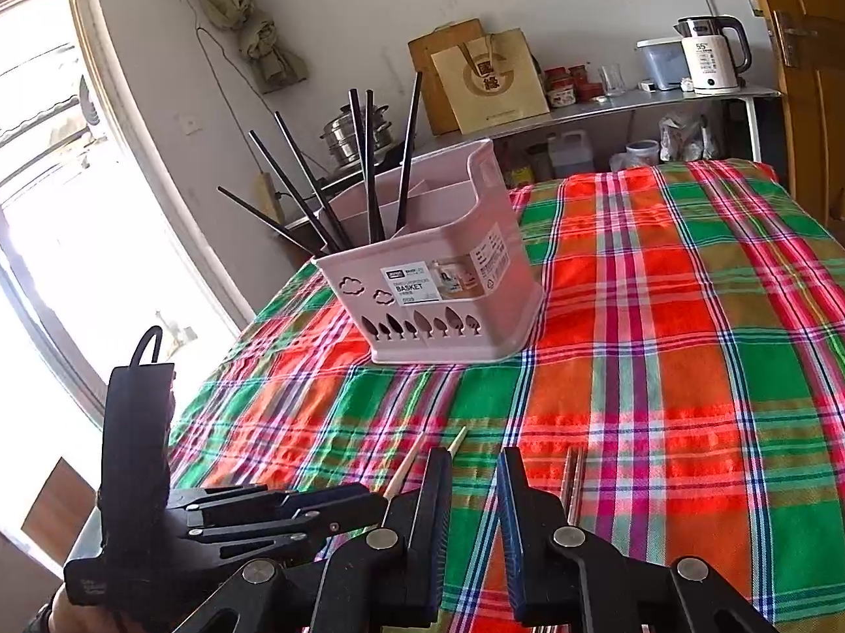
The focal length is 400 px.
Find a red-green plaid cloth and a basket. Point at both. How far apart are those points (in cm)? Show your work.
Red-green plaid cloth: at (765, 421), depth ≈ 17.0 cm
Basket: at (446, 291), depth ≈ 27.1 cm
Offset in the image plane ≈ 19.1 cm
Depth offset = 27.1 - 17.0 = 10.1 cm
Total distance = √(offset in the image plane² + depth offset²) = √(19.1² + 10.1²) = 21.6 cm
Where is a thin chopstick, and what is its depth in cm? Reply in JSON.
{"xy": [308, 211], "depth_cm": 30.1}
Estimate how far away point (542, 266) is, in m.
0.37
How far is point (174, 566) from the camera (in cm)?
10.9
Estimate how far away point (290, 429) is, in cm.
32.8
